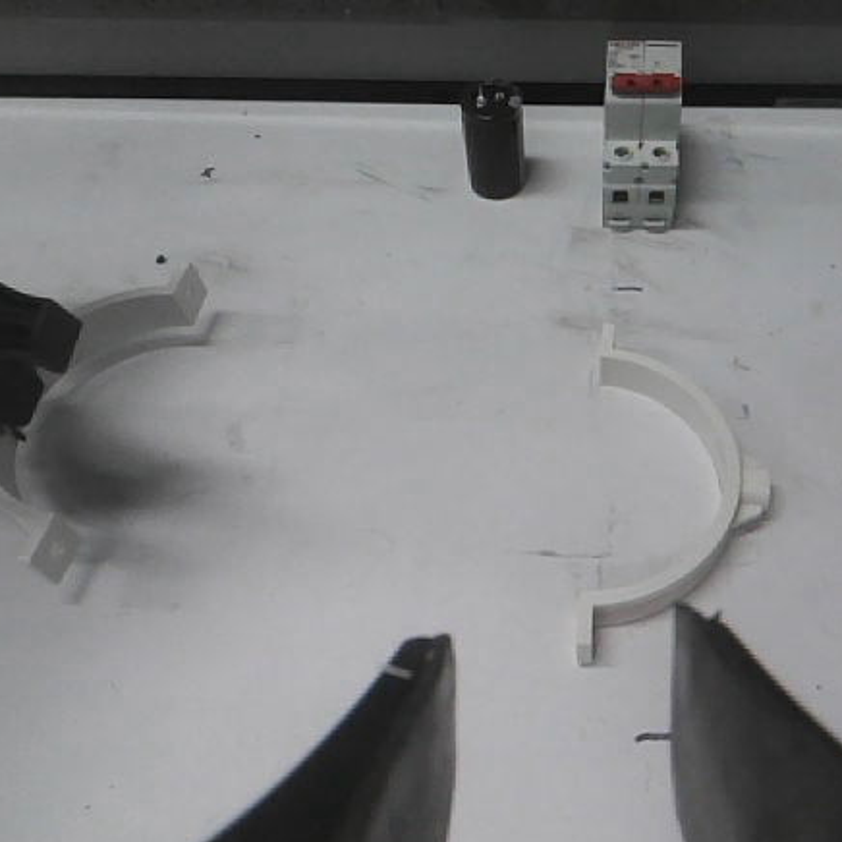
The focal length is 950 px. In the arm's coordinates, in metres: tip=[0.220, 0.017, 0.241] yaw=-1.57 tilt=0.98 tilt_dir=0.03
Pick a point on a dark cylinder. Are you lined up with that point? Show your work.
Dark cylinder: pixel (493, 101)
Where the gripper would land, going straight down: below the picture
Error right in the picture ≈ -0.038 m
Error up in the picture ≈ 0.357 m
Picture right, in the arm's axes = (cos(yaw), sin(yaw)) = (cos(-1.57), sin(-1.57)) = (0.001, -1.000)
Picture up, in the arm's axes = (-sin(yaw), cos(yaw)) = (1.000, 0.001)
Move = error right · picture right + error up · picture up = -0.038 · (0.001, -1.000) + 0.357 · (1.000, 0.001) = (0.357, 0.038) m
Target = tip + move = (0.220, 0.017) + (0.357, 0.038) = (0.577, 0.055) m
Length of the move = √(0.357² + 0.038²) = 0.359 m
Lined up (within 0.02 m)? 0.359 ≥ 0.02, so no
